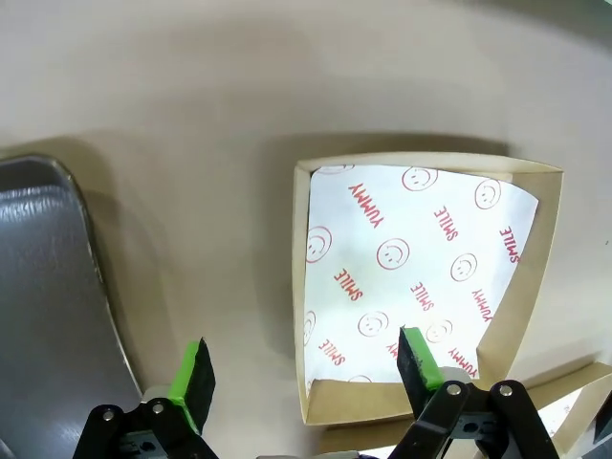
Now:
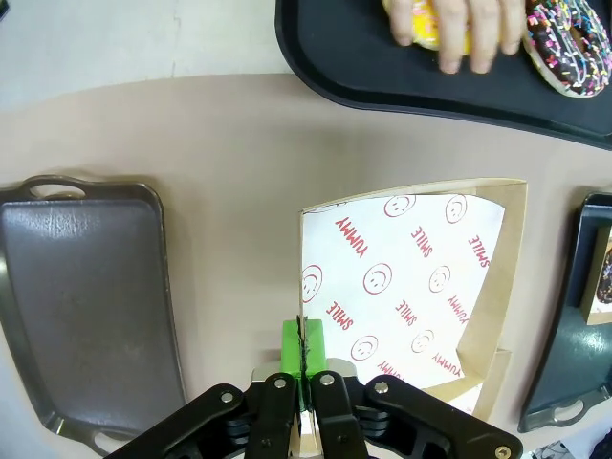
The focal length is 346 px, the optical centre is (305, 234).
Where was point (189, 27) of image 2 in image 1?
out of view
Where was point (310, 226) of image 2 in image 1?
moved
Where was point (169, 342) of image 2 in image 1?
hidden
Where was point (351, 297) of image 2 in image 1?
moved
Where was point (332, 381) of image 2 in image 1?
on the gripper
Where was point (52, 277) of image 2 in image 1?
out of view
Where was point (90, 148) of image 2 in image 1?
out of view
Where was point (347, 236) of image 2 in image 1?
moved
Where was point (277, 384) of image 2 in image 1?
on the gripper
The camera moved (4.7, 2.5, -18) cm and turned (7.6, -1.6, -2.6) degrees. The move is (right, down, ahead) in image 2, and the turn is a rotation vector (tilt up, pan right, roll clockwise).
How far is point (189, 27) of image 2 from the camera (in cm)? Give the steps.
In image 1: out of view, so can't triangulate
Estimated depth ≈ 29.6 cm
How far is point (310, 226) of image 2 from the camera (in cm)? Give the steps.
In image 1: it moved, so can't triangulate
Estimated depth ≈ 14.2 cm
